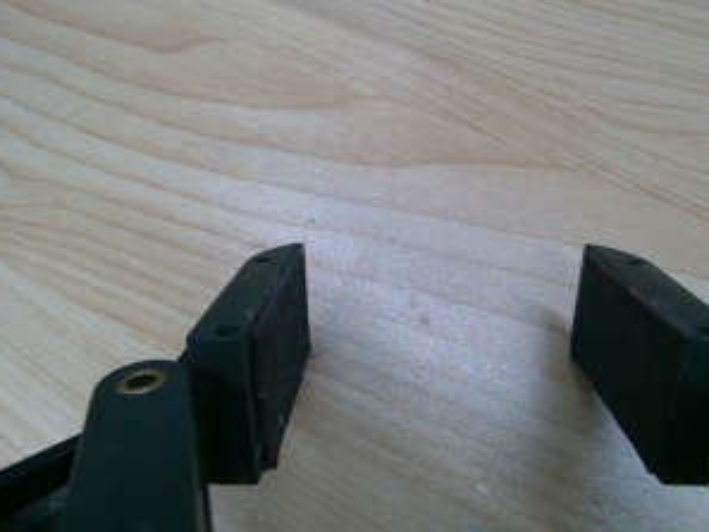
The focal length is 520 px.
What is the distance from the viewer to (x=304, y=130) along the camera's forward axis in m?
0.141

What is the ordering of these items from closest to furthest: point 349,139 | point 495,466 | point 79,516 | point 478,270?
point 79,516
point 495,466
point 478,270
point 349,139

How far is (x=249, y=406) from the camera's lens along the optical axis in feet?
0.225

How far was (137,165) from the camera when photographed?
13.8cm

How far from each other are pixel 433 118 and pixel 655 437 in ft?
0.321

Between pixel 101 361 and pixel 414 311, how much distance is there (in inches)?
2.61

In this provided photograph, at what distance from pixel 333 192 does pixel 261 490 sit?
0.069 meters

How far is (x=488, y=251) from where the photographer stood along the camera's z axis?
11.9 cm

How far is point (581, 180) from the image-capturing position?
127 millimetres

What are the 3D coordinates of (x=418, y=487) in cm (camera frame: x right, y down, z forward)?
(1.2, 4.1, 9.5)

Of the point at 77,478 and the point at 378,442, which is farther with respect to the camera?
the point at 378,442

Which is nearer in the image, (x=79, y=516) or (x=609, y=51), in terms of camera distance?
(x=79, y=516)

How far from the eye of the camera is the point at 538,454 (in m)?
0.096

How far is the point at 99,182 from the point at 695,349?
0.134 meters

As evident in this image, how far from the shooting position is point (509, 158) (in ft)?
0.432

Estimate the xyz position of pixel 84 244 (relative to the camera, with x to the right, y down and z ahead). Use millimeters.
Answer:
(-63, -5, 127)

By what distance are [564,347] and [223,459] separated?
7.2cm

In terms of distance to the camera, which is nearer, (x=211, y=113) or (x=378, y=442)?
(x=378, y=442)

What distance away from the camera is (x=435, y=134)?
13.7cm

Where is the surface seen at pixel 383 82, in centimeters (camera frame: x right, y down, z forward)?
(0.8, -5.2, 14.8)

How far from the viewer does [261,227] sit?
0.414 feet

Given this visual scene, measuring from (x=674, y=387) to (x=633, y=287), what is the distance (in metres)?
0.016

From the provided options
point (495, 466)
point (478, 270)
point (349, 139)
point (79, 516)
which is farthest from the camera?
point (349, 139)
